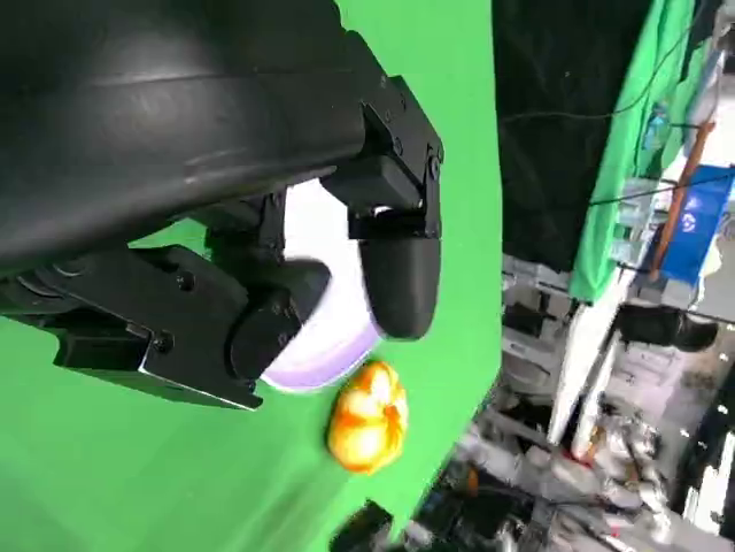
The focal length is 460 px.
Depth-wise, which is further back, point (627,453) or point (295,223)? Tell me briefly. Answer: Point (627,453) is farther.
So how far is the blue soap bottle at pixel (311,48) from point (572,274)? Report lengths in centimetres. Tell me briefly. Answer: This image doesn't seem to have a blue soap bottle in it.
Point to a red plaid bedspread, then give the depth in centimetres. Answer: There isn't a red plaid bedspread in this view.
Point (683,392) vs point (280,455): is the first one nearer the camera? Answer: No
